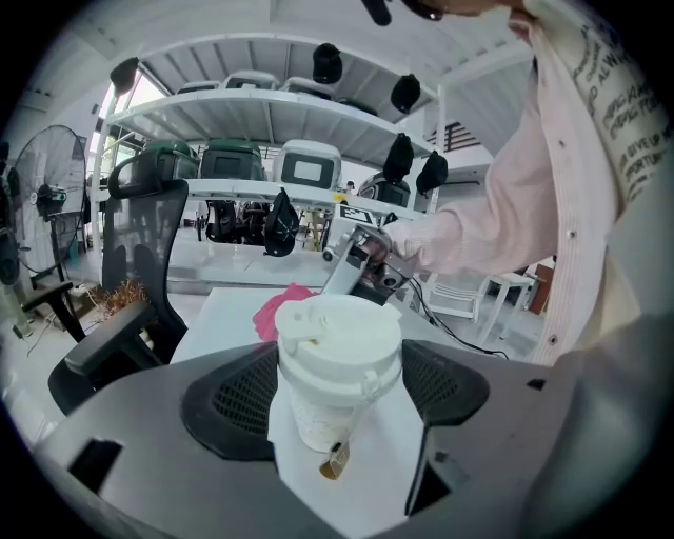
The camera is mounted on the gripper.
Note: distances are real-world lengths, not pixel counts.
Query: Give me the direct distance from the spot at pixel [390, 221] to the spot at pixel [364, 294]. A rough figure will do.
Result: Approximately 0.62m
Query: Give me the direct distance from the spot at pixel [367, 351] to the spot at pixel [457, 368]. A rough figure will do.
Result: Approximately 0.04m
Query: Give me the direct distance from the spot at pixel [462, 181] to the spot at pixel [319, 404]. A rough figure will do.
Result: Approximately 5.24m
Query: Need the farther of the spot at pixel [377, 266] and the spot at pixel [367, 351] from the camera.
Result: The spot at pixel [377, 266]
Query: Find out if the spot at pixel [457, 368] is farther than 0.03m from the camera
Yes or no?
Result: Yes
